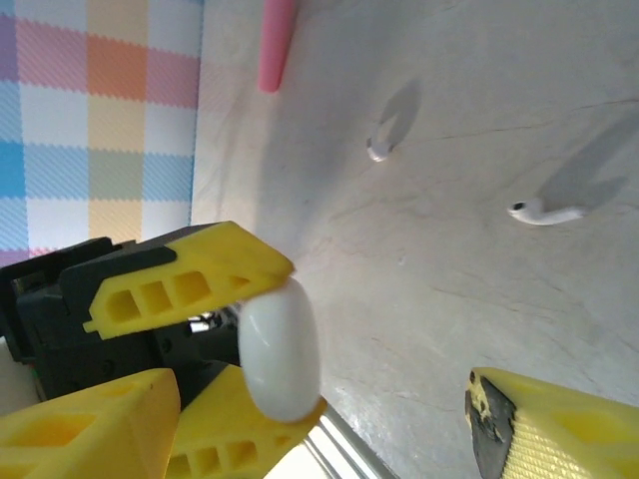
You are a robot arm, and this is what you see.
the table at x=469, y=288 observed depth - 24.1 centimetres
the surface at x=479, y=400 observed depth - 8.5 centimetres
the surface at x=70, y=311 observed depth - 12.6 centimetres
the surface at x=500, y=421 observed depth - 7.6 centimetres
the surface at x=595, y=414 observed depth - 6.9 centimetres
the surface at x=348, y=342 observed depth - 34.3 centimetres
